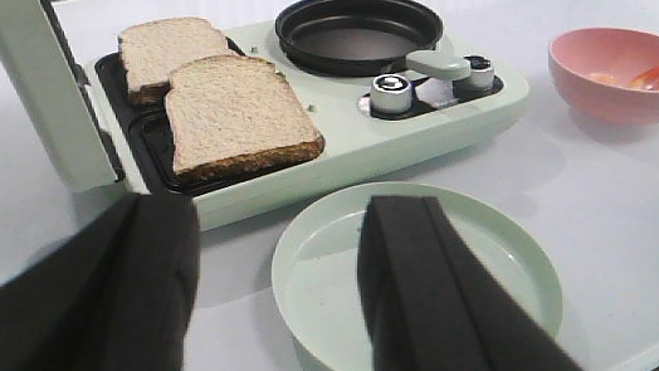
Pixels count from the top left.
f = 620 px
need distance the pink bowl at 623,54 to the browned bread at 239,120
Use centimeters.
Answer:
Roughly 40.2 centimeters in a straight line.
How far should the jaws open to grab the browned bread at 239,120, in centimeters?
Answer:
It measures about 10.2 centimeters.
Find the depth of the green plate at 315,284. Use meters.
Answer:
0.413 meters from the camera.
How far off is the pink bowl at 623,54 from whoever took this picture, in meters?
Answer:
It's about 0.615 meters away.
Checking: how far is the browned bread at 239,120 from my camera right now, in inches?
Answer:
About 18.3 inches from the camera.
